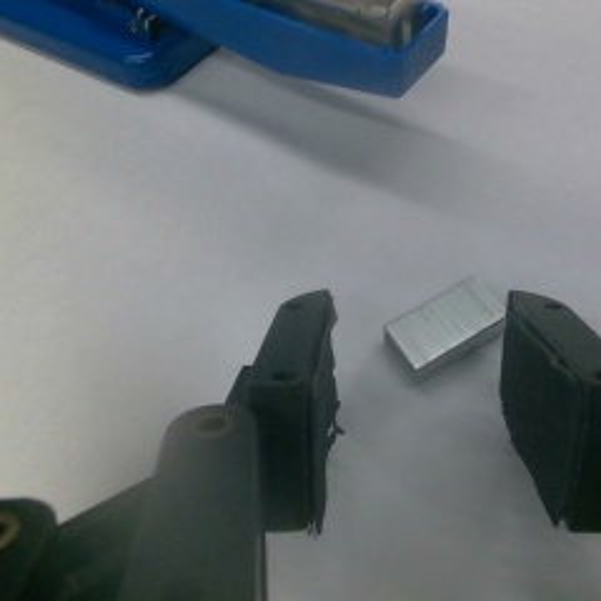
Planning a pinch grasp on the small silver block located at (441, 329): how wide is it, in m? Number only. 0.014
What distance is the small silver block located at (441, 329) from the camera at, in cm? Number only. 11.9
